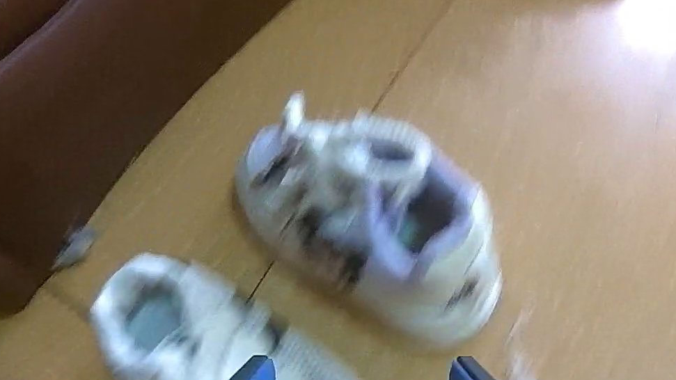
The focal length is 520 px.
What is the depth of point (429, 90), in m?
0.37
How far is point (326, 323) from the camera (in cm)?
27.9
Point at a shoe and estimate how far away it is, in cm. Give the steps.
Location: (358, 203)
Opposite edges: (335, 288), (426, 136)
Size in the image = sqrt((426 - 335)**2 + (288 - 136)**2) = 177 px
True size ~ 8.4 cm
Distance from the camera = focal length * true size / size in the image = 520 * 8.4 / 177 = 24.7 cm
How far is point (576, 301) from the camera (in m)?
0.28
